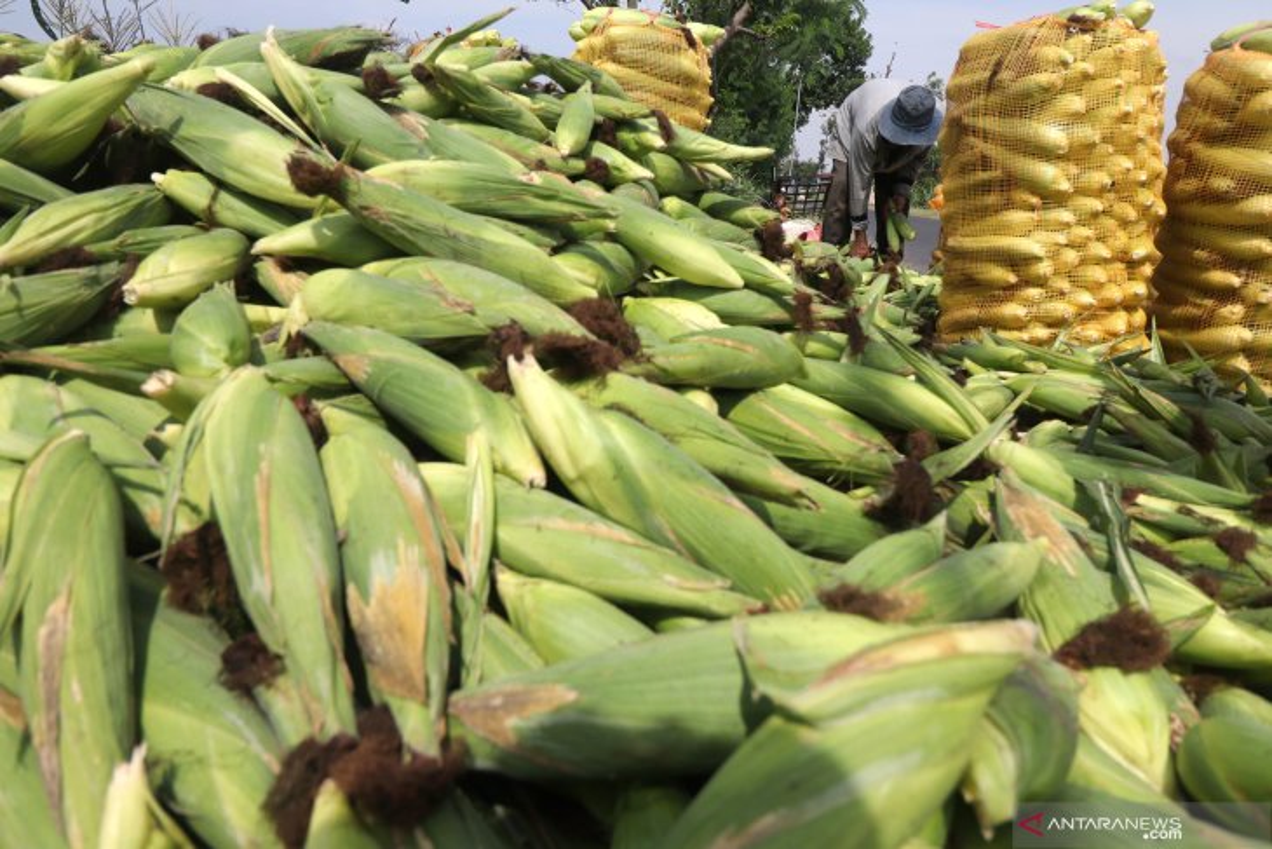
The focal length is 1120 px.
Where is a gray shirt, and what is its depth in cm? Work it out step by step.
Pixel: (872, 145)
Edges: (865, 217), (866, 81)
Size in pixels = √((866 − 865)² + (217 − 81)²) = 136 px
True size ≈ 55.5 cm
Distance = focal length × true size / size in pixels = 1120 × 55.5 / 136 = 457.1 cm
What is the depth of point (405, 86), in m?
1.999
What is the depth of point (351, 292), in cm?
151.2
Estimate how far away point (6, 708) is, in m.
1.160
